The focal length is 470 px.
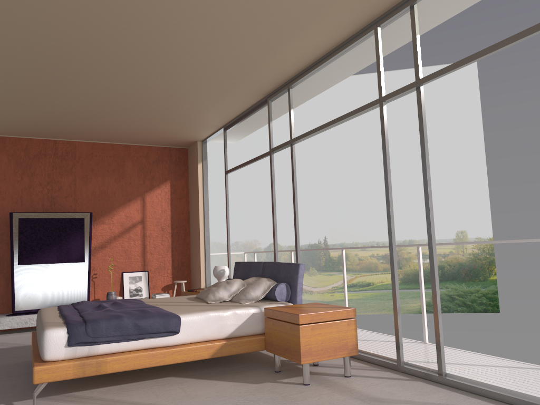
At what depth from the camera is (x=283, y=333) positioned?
3930 mm

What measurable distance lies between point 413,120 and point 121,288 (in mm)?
19885

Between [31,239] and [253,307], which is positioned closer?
[253,307]

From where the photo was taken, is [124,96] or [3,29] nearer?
[3,29]

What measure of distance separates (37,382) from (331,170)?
22429 millimetres

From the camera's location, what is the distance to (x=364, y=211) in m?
24.5

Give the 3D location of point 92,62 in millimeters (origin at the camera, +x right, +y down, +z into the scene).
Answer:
(-1900, -1495, 4992)

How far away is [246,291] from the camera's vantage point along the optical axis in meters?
4.80

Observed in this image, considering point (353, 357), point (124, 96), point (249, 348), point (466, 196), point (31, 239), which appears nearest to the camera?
point (249, 348)

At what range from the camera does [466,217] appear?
23.4 m

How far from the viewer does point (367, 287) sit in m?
24.1

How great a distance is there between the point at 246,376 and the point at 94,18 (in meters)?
3.39

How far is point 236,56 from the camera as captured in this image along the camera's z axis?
500 cm

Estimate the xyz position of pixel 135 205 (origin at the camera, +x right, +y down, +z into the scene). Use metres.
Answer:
(-2.45, 0.05, 8.55)

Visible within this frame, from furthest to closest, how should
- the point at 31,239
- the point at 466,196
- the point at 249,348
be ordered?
the point at 466,196
the point at 31,239
the point at 249,348

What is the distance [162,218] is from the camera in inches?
344

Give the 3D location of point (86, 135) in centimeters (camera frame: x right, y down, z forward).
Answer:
(-310, -114, 790)

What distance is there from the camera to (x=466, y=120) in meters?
23.8

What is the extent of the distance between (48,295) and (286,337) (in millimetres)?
4969

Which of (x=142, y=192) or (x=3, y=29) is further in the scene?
(x=142, y=192)

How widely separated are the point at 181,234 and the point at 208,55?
4.60 meters

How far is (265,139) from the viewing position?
26030 millimetres

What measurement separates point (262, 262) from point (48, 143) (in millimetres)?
4807
